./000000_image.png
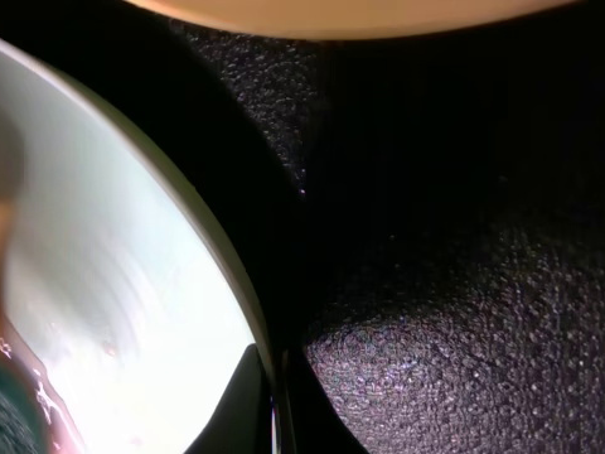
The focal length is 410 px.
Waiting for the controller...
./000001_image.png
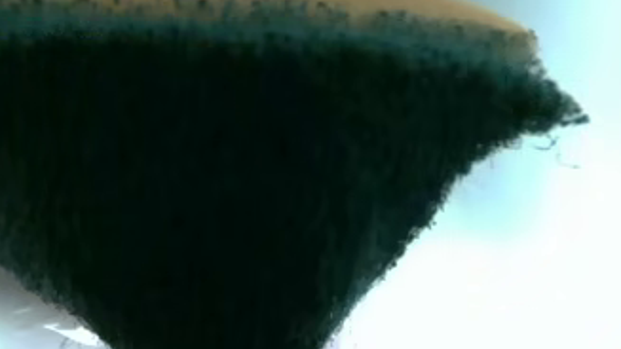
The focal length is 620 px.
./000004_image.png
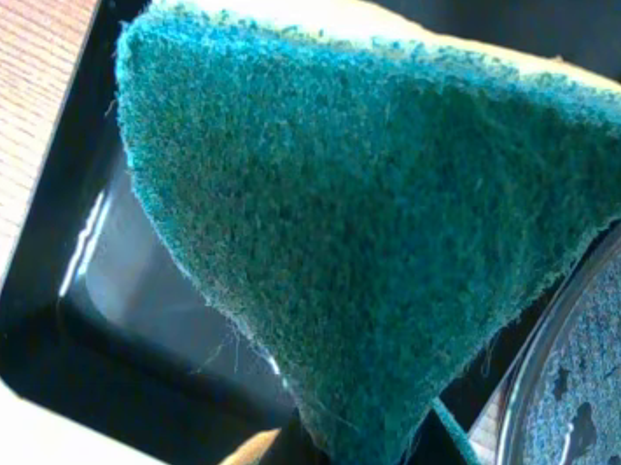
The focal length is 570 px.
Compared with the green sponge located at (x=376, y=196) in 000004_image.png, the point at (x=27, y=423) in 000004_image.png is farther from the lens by 9 in.
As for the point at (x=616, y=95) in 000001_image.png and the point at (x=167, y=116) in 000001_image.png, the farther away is the point at (x=616, y=95) in 000001_image.png.
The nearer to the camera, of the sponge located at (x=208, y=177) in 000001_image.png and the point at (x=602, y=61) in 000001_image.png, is the sponge located at (x=208, y=177) in 000001_image.png.
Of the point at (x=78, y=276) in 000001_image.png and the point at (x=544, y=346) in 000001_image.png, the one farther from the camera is the point at (x=544, y=346) in 000001_image.png.
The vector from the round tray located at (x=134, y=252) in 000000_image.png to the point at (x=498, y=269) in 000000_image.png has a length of 3 in.
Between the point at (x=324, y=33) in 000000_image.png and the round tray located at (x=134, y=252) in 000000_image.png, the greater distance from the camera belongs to the round tray located at (x=134, y=252) in 000000_image.png.
